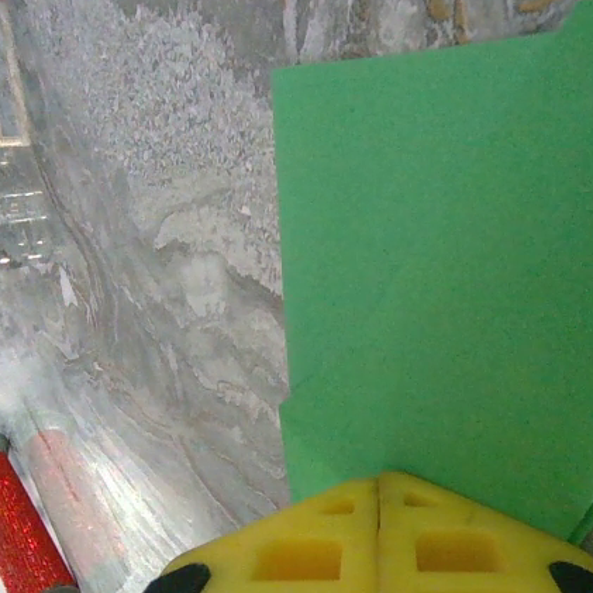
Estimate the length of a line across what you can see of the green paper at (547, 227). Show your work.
Actual size ~ 5.8 cm
Endpoints: (547, 35), (547, 530)
Size in pixels = 530 - 35 = 495 px
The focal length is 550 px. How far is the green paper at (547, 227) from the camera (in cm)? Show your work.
Depth = focal length * actual size / size in pixels = 550 * 5.8 / 495 = 6.4 cm
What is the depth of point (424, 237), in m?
0.074
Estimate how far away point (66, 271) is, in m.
0.226
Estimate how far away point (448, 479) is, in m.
0.081
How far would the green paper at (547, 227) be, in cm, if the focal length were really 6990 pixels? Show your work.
Depth = focal length * actual size / size in pixels = 6990 * 5.8 / 495 = 81.9 cm
